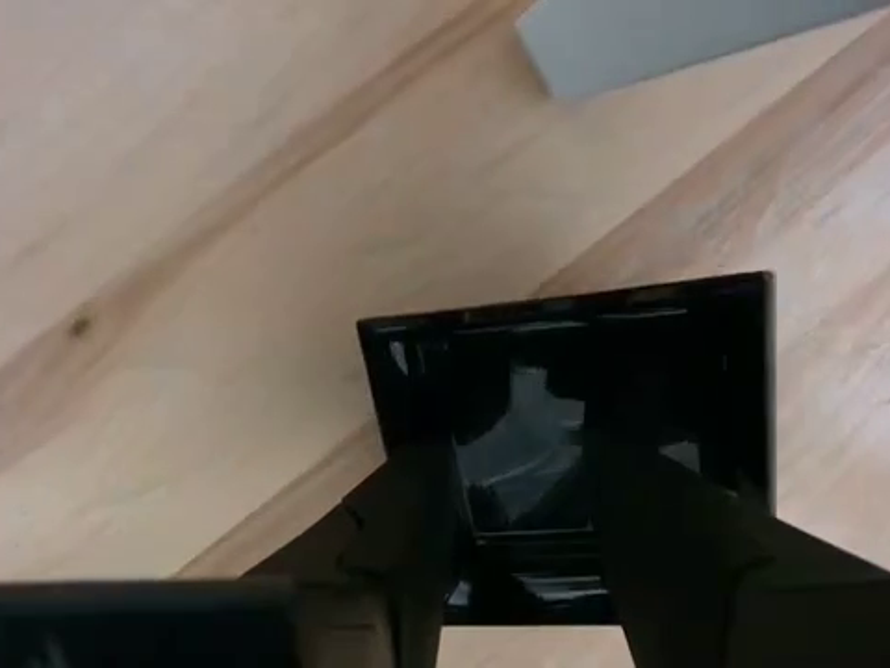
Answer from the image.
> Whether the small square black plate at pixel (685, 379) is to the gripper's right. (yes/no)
yes
